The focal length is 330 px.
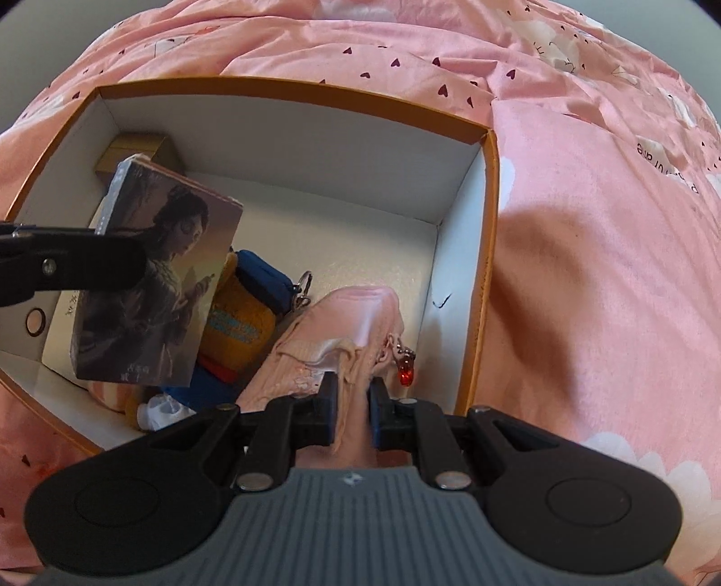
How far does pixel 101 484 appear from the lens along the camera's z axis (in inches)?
1.77

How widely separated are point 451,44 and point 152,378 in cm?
46.5

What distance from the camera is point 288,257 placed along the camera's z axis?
25.4cm

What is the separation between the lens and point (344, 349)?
5.28 inches

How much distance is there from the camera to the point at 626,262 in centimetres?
16.4

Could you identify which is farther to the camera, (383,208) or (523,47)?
(523,47)

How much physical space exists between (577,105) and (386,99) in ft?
0.95

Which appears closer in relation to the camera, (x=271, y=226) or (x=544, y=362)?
(x=544, y=362)

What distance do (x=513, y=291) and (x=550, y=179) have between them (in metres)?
0.09

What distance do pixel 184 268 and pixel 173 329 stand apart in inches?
1.13

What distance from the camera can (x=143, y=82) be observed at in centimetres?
16.9

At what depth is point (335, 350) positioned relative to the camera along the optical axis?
0.14 meters

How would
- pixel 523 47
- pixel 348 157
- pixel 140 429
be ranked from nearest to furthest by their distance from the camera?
pixel 140 429 < pixel 348 157 < pixel 523 47

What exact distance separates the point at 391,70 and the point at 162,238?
29.2 centimetres

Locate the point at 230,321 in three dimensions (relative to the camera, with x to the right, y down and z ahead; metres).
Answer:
(-0.067, 0.009, 0.177)

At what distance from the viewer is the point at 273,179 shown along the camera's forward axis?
26.3 centimetres

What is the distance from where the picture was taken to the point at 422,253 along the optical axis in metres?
0.26

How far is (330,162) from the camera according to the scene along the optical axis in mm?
230

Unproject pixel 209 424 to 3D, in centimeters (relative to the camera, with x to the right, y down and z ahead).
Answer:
(-3.7, 3.1, 7.8)

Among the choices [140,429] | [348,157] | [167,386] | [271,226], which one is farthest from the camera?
[271,226]

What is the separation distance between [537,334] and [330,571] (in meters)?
0.18

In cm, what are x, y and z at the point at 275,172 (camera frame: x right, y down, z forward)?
(-6.4, -10.6, 25.5)
